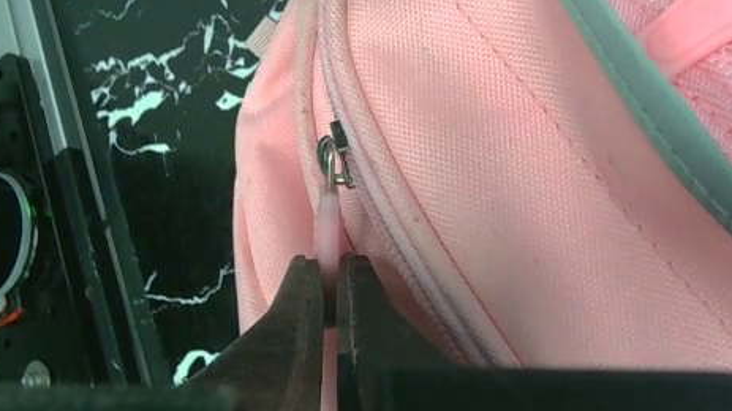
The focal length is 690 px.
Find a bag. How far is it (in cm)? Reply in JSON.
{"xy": [704, 193], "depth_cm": 9.8}
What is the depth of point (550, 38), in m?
0.113
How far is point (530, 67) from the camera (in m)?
0.116
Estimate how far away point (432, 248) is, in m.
0.123
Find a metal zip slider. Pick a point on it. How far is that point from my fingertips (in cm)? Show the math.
Where the fingertips would meet: pixel (335, 269), depth ≈ 14.9 cm
Metal zip slider: pixel (331, 149), depth ≈ 13.1 cm
Ahead = object depth - fingertip depth = 13.1 - 14.9 = -1.8 cm
Right of the fingertips ≈ -0.1 cm
Down from the fingertips ≈ -2.5 cm
Distance = √(ahead² + right² + down²) = √((-1.8)² + (-0.1)² + (-2.5)²) = 3.1 cm
